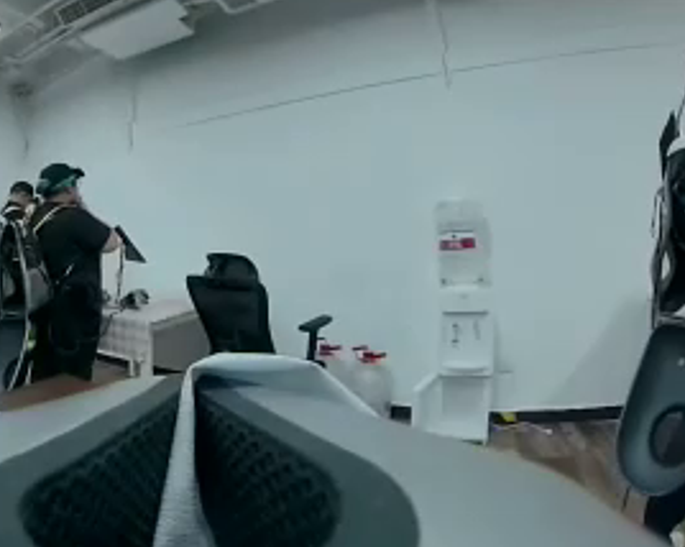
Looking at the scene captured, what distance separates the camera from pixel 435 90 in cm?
233.7

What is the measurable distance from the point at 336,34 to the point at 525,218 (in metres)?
1.704

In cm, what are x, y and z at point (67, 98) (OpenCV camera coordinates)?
(-277.4, -179.6, 301.9)

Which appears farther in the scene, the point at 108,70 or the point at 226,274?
the point at 108,70

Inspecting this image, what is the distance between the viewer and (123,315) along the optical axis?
5.997ft

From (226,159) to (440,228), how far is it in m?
1.564

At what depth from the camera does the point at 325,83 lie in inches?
97.72

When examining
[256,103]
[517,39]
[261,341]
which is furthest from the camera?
[256,103]

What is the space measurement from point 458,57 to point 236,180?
5.613 feet

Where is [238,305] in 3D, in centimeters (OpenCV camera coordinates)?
(-46.0, 15.5, 174.5)

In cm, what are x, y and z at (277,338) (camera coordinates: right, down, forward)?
(-42.3, 44.8, 264.5)

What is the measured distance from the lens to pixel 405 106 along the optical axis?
2.384 meters

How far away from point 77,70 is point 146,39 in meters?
1.360

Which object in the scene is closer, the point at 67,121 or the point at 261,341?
the point at 261,341

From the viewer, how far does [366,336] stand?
251.3cm

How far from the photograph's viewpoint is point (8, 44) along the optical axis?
2.313 meters

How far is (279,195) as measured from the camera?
259.4 cm

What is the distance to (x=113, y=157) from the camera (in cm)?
290.6

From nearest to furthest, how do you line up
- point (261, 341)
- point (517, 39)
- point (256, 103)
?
point (261, 341)
point (517, 39)
point (256, 103)

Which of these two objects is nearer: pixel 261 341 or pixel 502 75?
pixel 261 341

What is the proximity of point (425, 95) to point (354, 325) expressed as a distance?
4.906 ft

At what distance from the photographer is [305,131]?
8.323 feet

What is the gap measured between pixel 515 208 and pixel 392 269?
790mm
